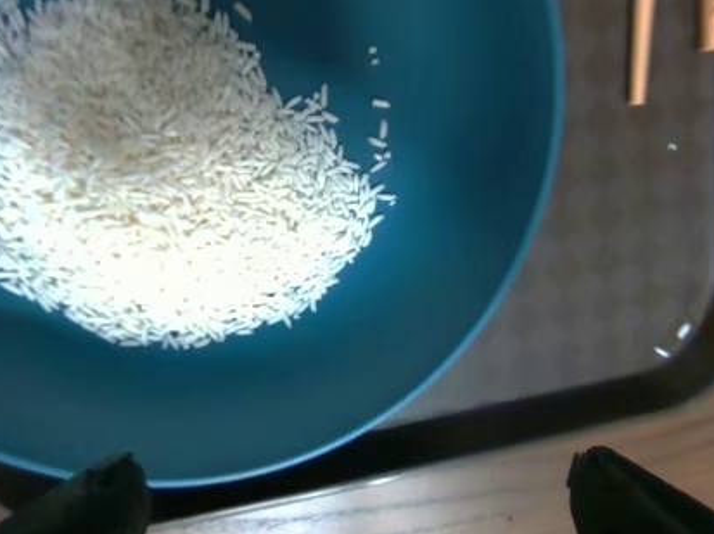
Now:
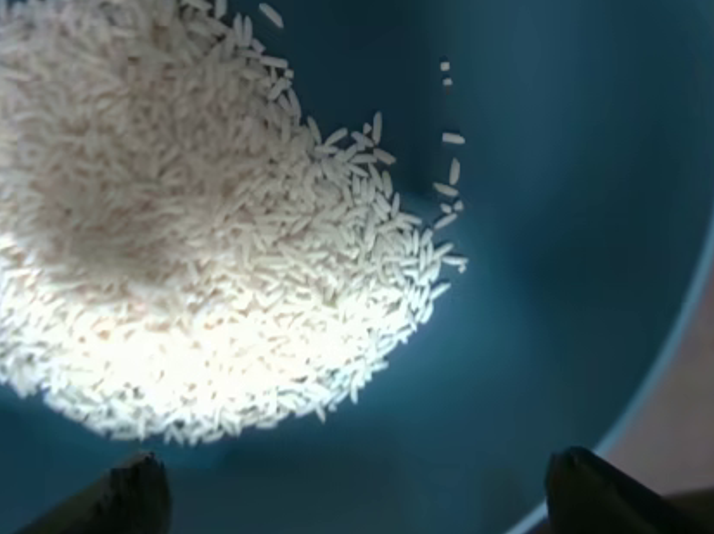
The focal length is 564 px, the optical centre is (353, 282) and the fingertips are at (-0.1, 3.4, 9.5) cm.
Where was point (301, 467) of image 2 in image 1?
[274, 359]
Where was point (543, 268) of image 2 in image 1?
[450, 195]
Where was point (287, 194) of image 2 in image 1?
[258, 145]
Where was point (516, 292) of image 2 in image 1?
[432, 216]
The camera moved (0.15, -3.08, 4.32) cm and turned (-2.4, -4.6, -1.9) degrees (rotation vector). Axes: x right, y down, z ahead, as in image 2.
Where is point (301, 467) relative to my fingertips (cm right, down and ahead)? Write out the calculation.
Match in image 1: (274, 359)
Lens distortion: small
With the camera's turn undone = (274, 359) rotated by (2.4, 4.6, 1.9) degrees = (318, 333)
Shift in y = 333 − 467 = -134 px
Pixels from centre = 333 − 282 = 51 px
Depth = (focal length × move down − pixels from centre × move ahead) / shift = (564 × (-3.08) − 51 × 4.32) / (-134) = (-1737.12 − 220.32) / (-134) = -1957.44 / (-134) = 14.6 cm
Right of the camera = (x − centre x) × depth / focal length = (301 − 353) × 14.6 / 564 = -1.3 cm
Down from the camera = (y − centre y) × depth / focal length = (467 − 282) × 14.6 / 564 = 4.8 cm
Offset = (right, down, depth) − fingertips = (-1.3, 4.8, 14.6) − (-0.1, 3.4, 9.5) = (-1.2, 1.4, 5.1) cm
Would the fingertips close on that exact spot? no
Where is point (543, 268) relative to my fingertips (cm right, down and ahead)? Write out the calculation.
Match in image 1: (450, 195)
Lens distortion: small
With the camera's turn undone = (450, 195) rotated by (2.4, 4.6, 1.9) degrees = (502, 173)
Shift in y = 173 − 268 = -95 px
Pixels from centre = 173 − 282 = -109 px
Depth = (focal length × move down − pixels from centre × move ahead) / shift = (564 × (-3.08) − (-109) × 4.32) / (-95) = (-1737.12 − (-470.88)) / (-95) = -1266.24 / (-95) = 13.3 cm
Right of the camera = (x − centre x) × depth / focal length = (543 − 353) × 13.3 / 564 = 4.5 cm
Down from the camera = (y − centre y) × depth / focal length = (268 − 282) × 13.3 / 564 = -0.3 cm
Offset = (right, down, depth) − fingertips = (4.5, -0.3, 13.3) − (-0.1, 3.4, 9.5) = (4.6, -3.7, 3.8) cm
Would the fingertips close on that exact spot? no
